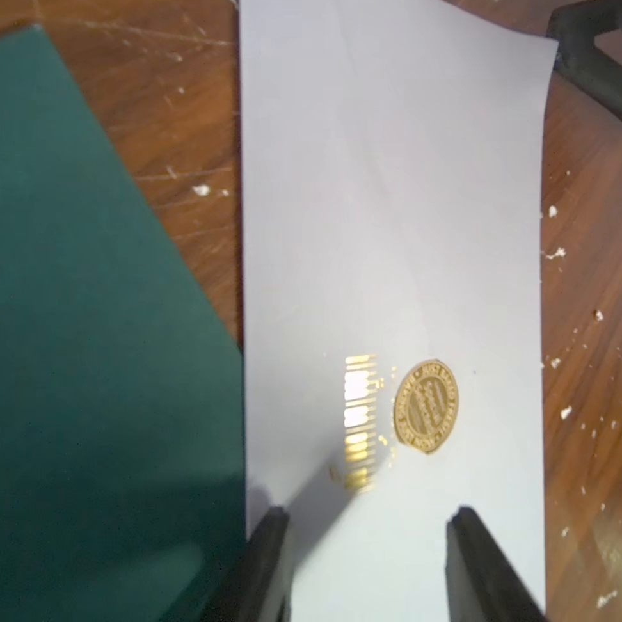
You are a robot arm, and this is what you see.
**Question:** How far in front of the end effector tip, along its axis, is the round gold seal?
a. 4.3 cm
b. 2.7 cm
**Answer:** b. 2.7 cm

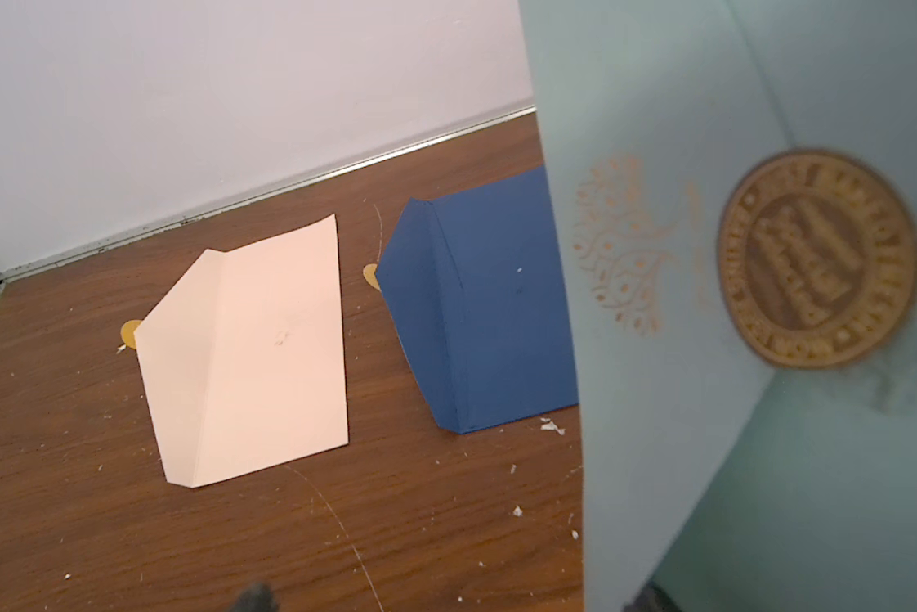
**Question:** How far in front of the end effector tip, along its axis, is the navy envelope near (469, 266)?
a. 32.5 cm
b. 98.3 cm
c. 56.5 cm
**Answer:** a. 32.5 cm

